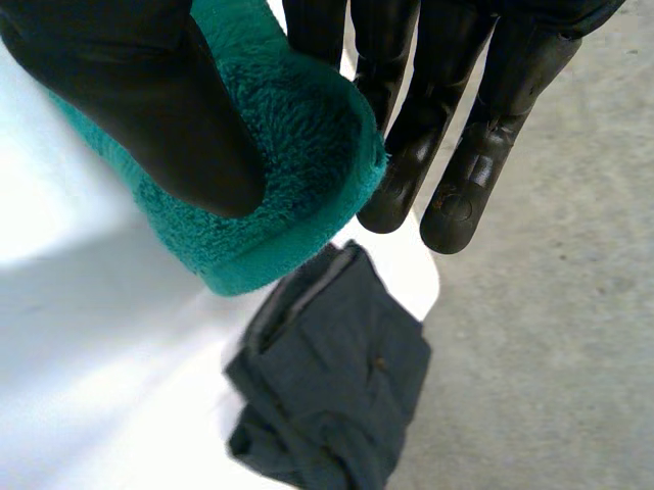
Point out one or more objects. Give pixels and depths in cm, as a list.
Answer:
- dark grey folded garment (327, 388): 34.7 cm

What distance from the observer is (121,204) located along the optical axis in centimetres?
32.2

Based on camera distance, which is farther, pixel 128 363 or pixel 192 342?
pixel 192 342

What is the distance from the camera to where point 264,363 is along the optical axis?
321mm

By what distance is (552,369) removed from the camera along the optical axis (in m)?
0.708

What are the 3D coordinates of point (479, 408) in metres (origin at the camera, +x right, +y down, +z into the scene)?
(0.319, 0.342, 0.818)

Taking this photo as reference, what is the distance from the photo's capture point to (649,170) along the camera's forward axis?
0.544 m

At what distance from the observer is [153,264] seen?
0.330 metres

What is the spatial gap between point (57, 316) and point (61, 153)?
0.397 ft

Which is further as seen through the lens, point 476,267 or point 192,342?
point 476,267

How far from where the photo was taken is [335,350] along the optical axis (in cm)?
36.1

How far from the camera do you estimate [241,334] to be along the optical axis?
379 mm

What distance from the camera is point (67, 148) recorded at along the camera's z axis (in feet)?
0.989

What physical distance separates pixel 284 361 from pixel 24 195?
0.223 m

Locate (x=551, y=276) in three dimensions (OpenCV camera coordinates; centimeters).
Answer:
(37.4, 5.7, 65.7)

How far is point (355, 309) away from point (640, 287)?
1.570 feet

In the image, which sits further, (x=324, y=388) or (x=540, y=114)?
(x=540, y=114)

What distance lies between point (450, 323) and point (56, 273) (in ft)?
2.244
